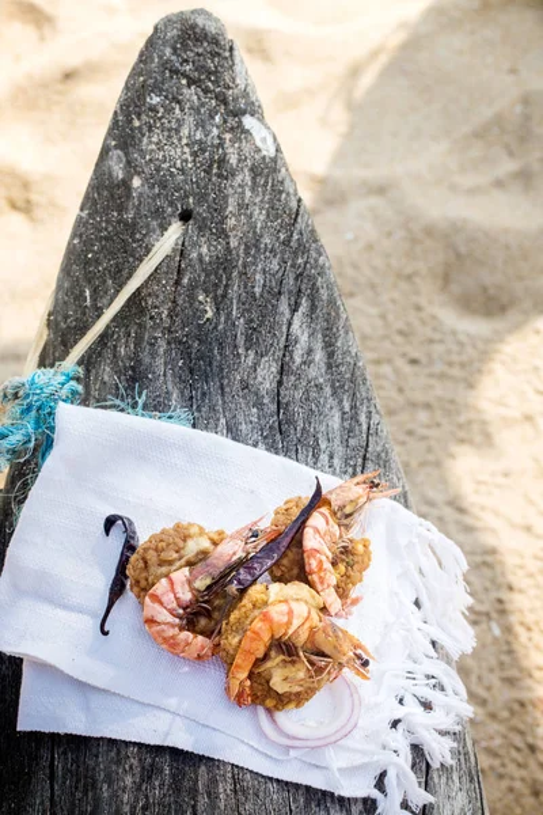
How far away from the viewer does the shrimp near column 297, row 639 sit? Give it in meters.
0.647 meters
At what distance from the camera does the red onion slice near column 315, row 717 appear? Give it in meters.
0.676 meters
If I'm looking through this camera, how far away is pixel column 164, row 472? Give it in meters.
0.729 meters
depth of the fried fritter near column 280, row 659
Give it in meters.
0.644 meters
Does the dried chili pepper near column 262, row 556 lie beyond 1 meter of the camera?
No
